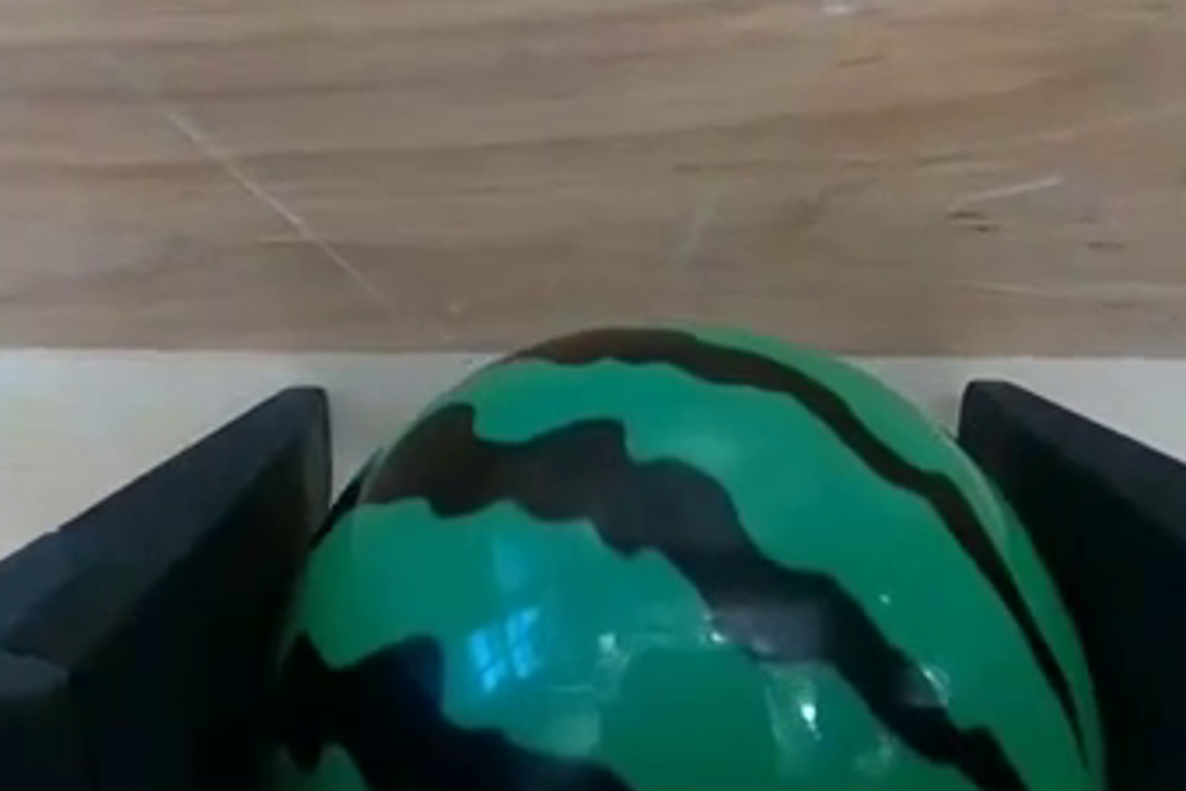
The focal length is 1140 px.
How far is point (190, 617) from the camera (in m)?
0.076
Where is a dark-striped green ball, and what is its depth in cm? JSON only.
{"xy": [680, 642], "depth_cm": 6.5}
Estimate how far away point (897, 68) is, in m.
0.094
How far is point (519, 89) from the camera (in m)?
0.094
